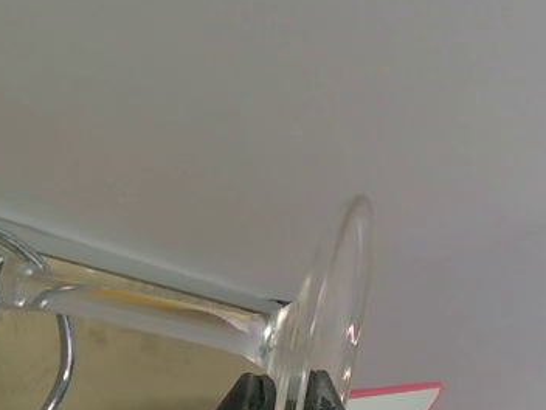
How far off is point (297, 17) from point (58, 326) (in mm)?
373

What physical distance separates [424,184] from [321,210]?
0.109m

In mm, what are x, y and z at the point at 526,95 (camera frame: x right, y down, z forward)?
(201, -86, 523)

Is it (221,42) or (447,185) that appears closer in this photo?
(221,42)

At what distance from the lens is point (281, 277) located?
917 mm

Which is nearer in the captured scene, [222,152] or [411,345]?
[222,152]

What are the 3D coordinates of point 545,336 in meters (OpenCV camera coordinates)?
(0.368, 0.176, 0.860)

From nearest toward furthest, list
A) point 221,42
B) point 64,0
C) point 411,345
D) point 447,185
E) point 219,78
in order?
1. point 64,0
2. point 221,42
3. point 219,78
4. point 447,185
5. point 411,345

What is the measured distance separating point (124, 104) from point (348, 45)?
0.157 meters

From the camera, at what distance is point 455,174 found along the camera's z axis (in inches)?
25.83

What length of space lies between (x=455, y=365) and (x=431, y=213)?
27.9 cm

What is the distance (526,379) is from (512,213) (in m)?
0.237

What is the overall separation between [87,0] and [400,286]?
718 mm

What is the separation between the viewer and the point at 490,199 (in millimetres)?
735

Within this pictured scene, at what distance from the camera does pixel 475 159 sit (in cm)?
63.0

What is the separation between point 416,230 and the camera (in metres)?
0.800

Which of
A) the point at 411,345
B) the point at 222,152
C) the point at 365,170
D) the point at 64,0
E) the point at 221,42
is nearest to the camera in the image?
the point at 64,0

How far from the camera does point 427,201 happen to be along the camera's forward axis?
714 mm

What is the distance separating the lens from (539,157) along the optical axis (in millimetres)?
646

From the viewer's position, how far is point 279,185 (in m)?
0.629

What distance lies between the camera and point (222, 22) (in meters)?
0.401

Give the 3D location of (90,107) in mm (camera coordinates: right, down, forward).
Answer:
(-122, -64, 469)

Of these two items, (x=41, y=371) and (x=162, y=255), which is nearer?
(x=41, y=371)
